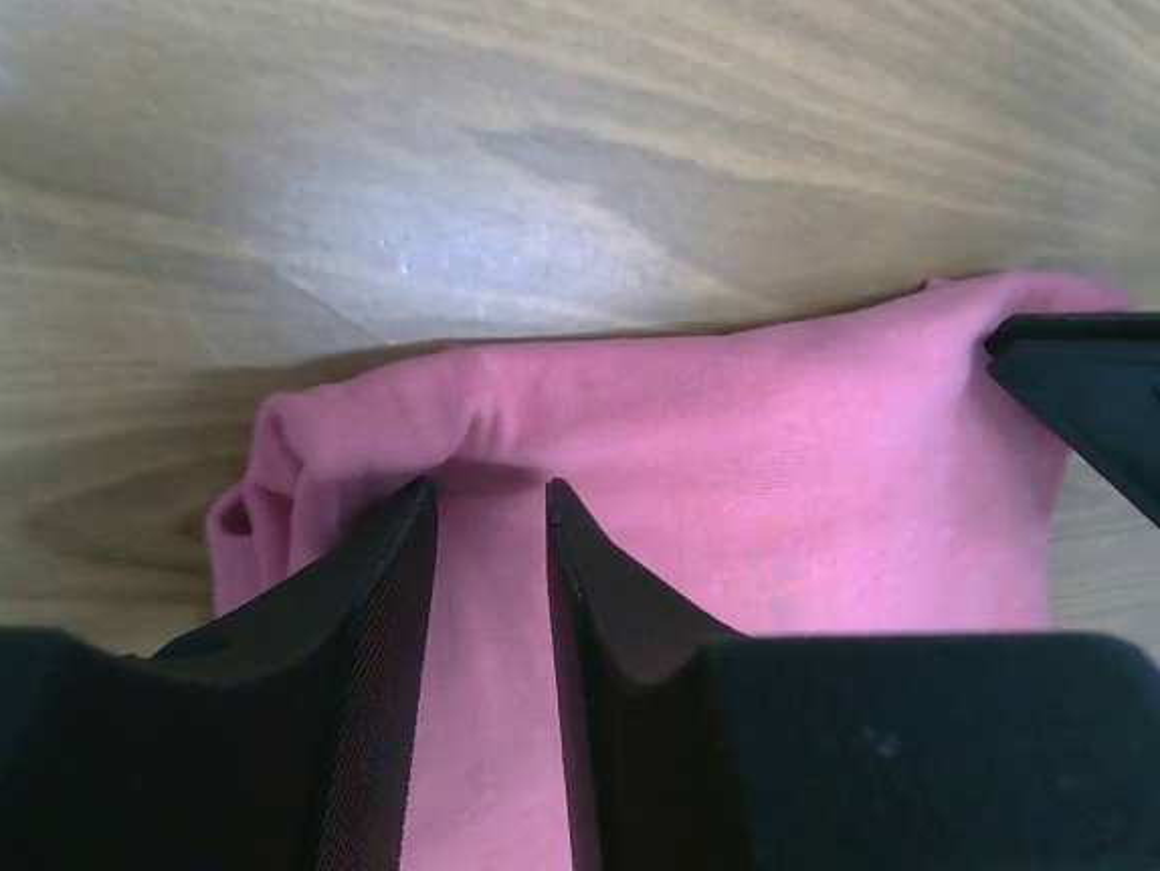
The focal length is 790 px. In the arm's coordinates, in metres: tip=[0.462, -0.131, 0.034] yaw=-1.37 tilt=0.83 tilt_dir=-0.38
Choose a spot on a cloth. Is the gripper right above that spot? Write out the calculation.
Cloth: at (821, 475)
Where the gripper would land: (475, 489)
Offset right in the image ≈ 0.096 m
Offset up in the image ≈ -0.012 m
Image right, in the arm's axes = (cos(yaw), sin(yaw)) = (cos(-1.37), sin(-1.37)) = (0.199, -0.980)
Image up, in the arm's axes = (-sin(yaw), cos(yaw)) = (0.980, 0.199)
Move = offset right · image right + offset up · image up = 0.096 · (0.199, -0.980) + (-0.012) · (0.980, 0.199) = (0.007, -0.096) m
New position = tip + move = (0.462, -0.131) + (0.007, -0.096) = (0.469, -0.227) m
Distance to move = √(0.007² + (-0.096)²) = 0.096 m
Lined up (within 0.02 m)? 0.096 ≥ 0.02, so no
